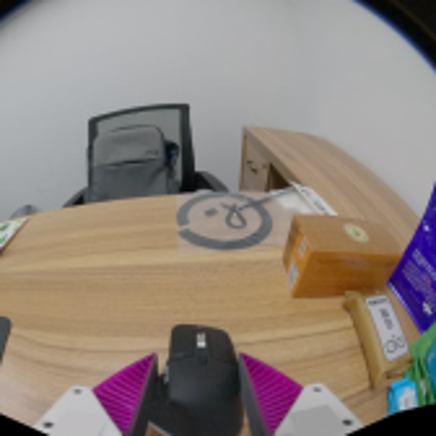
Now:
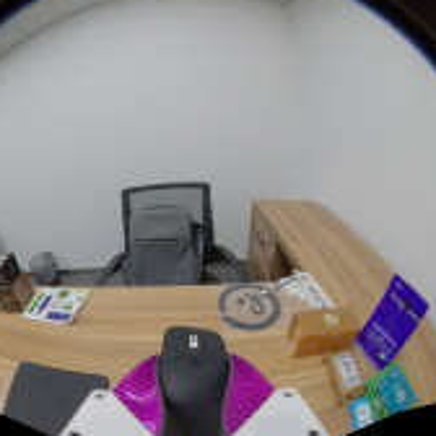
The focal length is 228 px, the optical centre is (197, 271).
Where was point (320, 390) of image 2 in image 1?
[343, 361]
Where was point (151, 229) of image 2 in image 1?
[117, 152]
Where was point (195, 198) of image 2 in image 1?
[172, 119]
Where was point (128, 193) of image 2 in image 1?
[96, 121]
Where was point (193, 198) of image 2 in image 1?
[169, 119]
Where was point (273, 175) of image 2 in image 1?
[269, 108]
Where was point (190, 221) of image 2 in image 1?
[163, 141]
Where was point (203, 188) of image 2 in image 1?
[181, 108]
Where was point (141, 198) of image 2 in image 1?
[109, 124]
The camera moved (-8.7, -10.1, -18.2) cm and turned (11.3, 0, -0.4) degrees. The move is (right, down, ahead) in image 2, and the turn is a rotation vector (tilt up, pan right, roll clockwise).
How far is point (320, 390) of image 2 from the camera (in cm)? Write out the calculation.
Match in image 1: (343, 361)
Lens distortion: too large to triangulate
Depth by eye ≈ 35.4 cm
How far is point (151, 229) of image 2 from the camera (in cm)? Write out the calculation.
Match in image 1: (117, 152)
Lens distortion: too large to triangulate
Depth by eye ≈ 93.4 cm
